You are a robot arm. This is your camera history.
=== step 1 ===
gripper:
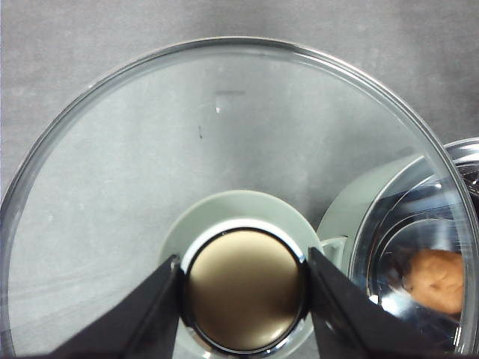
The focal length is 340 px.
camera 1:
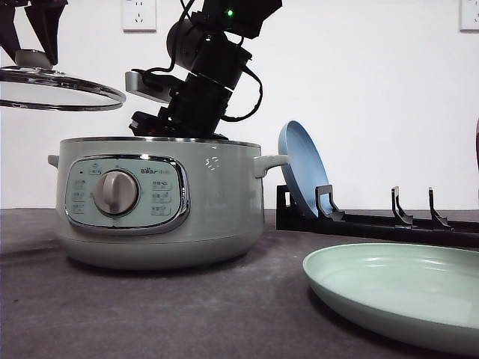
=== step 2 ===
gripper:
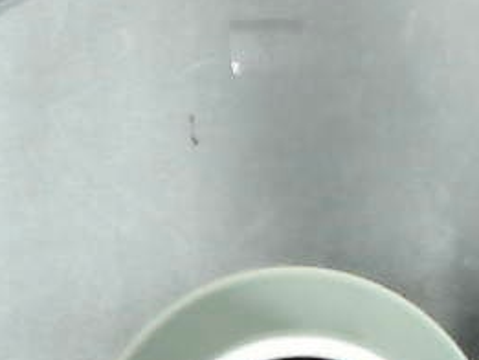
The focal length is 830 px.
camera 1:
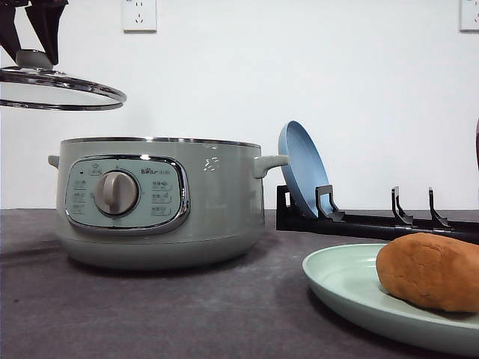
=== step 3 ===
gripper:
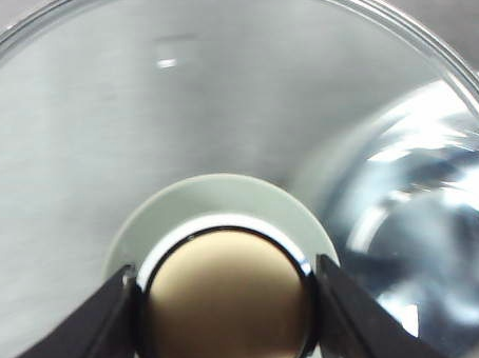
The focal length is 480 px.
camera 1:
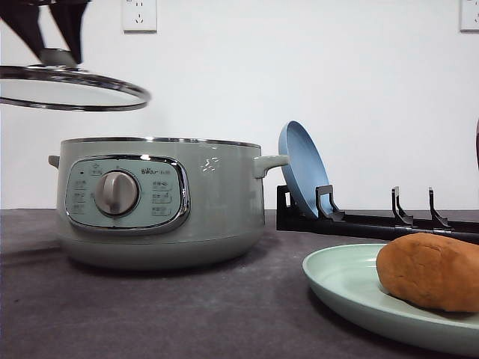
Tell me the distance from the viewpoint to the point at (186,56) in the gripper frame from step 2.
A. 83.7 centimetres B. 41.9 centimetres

B

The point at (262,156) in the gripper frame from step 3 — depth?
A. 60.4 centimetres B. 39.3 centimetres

B

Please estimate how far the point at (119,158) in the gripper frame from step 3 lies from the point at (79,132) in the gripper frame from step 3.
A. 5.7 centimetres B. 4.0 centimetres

B

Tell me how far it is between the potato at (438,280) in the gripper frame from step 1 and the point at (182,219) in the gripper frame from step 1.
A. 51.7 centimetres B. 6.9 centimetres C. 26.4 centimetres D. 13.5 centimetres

C

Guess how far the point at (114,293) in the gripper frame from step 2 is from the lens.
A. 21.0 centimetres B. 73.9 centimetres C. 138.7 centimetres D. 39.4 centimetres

D

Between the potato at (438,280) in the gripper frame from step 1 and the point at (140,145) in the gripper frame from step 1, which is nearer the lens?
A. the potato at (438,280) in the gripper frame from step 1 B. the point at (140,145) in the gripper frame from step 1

A

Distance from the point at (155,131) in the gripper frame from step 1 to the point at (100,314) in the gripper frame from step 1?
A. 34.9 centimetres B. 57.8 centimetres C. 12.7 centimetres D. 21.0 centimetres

D

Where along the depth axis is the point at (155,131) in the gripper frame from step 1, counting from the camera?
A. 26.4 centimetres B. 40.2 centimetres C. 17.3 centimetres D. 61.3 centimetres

B

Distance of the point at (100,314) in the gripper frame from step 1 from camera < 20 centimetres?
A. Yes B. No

B

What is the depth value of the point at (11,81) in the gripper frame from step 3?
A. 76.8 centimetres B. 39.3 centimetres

B

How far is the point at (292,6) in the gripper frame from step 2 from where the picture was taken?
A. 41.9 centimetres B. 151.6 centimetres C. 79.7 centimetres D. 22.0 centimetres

A

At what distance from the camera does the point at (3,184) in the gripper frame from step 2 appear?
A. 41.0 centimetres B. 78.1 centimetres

A

